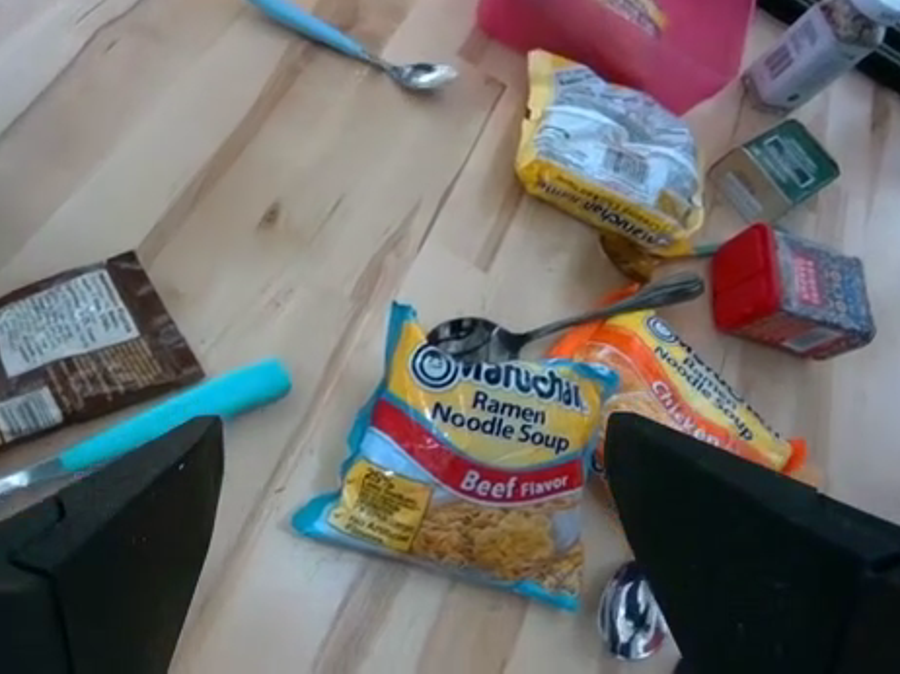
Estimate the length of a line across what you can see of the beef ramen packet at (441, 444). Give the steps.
Real size ≈ 11.0 cm
Edges: (357, 421), (584, 485)
Size in pixels = sqrt((584 - 357)^2 + (485 - 421)^2) = 236 px
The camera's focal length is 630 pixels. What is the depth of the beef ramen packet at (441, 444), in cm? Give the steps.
Depth = focal length * real size / size in pixels = 630 * 11.0 / 236 = 29.4 cm
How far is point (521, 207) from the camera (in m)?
0.41
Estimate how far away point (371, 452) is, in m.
0.28
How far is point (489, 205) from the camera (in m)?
0.41
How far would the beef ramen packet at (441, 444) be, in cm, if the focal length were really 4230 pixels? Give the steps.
Depth = focal length * real size / size in pixels = 4230 * 11.0 / 236 = 197.2 cm
